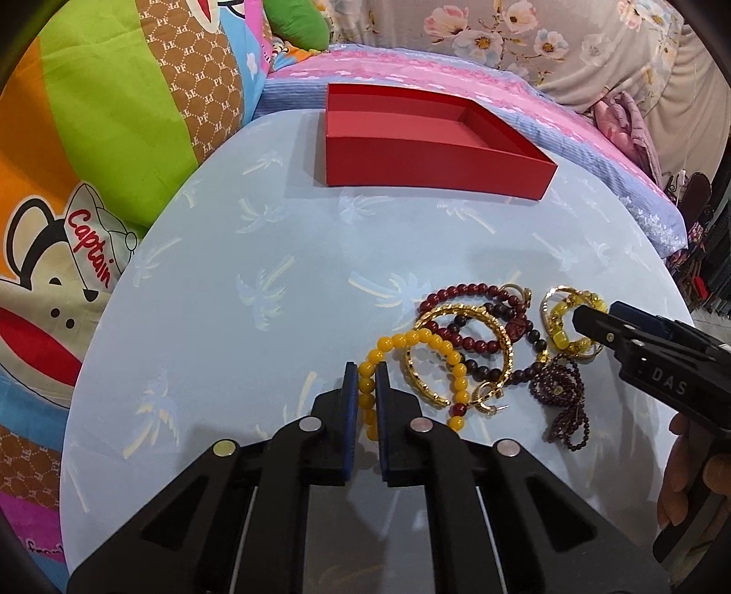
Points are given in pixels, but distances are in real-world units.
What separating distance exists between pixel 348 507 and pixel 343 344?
85 mm

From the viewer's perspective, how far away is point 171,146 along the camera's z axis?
21.1 centimetres

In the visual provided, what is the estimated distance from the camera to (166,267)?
0.169 m

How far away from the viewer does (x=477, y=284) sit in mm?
182

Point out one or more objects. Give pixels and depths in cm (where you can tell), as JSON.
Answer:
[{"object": "tabletop", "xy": [274, 256], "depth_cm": 18.2}, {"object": "purple strand", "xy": [561, 396]}, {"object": "dark red bracelet", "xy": [466, 315]}, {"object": "red box", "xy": [434, 151], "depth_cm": 21.3}, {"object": "orange bead bracelet", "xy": [413, 341]}, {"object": "gold bangle", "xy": [462, 351]}]

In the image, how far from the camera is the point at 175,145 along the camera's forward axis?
0.708ft

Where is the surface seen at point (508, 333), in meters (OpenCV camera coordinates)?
(0.084, 0.022, 0.150)

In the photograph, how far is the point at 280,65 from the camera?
47.1 cm

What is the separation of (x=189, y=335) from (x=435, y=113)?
0.461m

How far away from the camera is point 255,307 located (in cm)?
15.8

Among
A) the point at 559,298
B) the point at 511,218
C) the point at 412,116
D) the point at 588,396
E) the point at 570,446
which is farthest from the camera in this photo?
the point at 412,116

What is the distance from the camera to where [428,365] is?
0.147 metres

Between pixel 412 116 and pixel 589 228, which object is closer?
pixel 589 228

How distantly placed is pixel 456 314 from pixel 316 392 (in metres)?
0.092

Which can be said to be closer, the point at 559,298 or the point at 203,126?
the point at 559,298

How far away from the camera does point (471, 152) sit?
0.703 ft

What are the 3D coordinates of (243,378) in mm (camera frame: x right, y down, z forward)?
(-63, 43, 133)

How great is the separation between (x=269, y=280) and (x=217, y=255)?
0.049m
